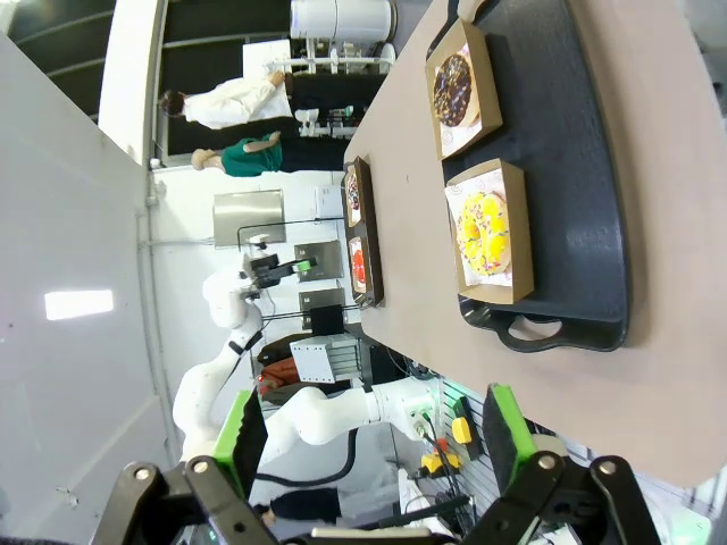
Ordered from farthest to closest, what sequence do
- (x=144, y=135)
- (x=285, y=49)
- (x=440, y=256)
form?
(x=144, y=135) → (x=285, y=49) → (x=440, y=256)

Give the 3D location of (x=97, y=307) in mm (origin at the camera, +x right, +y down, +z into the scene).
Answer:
(-2020, 194, 2656)

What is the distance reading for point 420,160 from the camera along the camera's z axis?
2.206 feet

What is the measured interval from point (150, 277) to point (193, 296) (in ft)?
1.691

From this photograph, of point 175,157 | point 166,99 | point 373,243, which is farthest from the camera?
point 175,157

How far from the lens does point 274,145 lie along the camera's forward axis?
2815mm

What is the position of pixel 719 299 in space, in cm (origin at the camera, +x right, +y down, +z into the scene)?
(22.8, 1.1, 19.3)

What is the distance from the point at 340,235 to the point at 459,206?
4.068 meters

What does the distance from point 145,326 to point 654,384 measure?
4.230 m

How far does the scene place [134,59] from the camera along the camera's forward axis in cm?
338.4

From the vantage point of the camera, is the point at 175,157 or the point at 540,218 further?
the point at 175,157

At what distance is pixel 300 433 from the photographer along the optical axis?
3.475 feet

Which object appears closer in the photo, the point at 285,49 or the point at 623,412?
the point at 623,412

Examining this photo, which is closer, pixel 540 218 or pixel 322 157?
pixel 540 218

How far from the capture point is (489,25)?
1.295 feet

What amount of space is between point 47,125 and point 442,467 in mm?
2767

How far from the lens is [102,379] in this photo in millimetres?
2592

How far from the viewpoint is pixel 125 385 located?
299.2 centimetres

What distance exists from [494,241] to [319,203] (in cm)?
411.0

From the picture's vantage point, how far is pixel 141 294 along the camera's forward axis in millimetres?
3665

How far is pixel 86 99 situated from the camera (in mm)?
3284

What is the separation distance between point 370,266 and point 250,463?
887 millimetres

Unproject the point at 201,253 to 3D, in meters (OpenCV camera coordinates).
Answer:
(-1.734, -0.295, 4.153)
